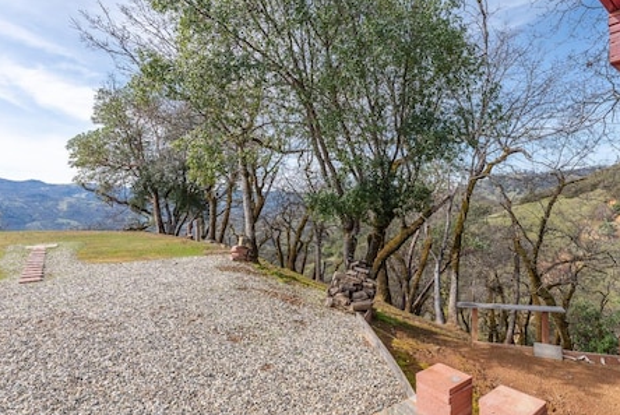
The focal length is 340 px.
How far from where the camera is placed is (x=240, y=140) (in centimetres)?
820

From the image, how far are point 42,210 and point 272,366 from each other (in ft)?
181

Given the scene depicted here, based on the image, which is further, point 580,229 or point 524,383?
point 580,229

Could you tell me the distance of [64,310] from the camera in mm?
6268

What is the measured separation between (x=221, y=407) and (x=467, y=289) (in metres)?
11.1

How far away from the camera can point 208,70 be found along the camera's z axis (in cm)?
688

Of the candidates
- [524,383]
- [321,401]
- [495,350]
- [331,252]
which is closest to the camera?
[321,401]

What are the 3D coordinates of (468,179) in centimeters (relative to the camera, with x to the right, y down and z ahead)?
(420, -73, 851)

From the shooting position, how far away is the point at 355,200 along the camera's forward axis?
731 centimetres

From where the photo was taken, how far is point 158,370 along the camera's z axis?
4400mm

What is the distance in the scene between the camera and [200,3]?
6.52 meters

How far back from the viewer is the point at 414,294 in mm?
11590

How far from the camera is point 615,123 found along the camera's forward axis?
17.8 feet

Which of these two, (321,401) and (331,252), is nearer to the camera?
(321,401)

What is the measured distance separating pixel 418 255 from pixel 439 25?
942 cm

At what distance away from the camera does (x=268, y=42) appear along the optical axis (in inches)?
272

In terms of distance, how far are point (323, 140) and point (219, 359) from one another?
4707 millimetres

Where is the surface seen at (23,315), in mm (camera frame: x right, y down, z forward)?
(-4400, 1673, 6095)

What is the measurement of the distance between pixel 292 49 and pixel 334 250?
38.8ft

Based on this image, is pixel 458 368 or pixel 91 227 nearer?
pixel 458 368

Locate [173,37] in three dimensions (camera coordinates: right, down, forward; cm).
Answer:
(-315, -408, 866)

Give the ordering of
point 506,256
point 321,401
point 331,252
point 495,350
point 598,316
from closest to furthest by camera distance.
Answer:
point 321,401, point 495,350, point 598,316, point 506,256, point 331,252

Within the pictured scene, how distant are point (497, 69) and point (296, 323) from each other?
24.8ft
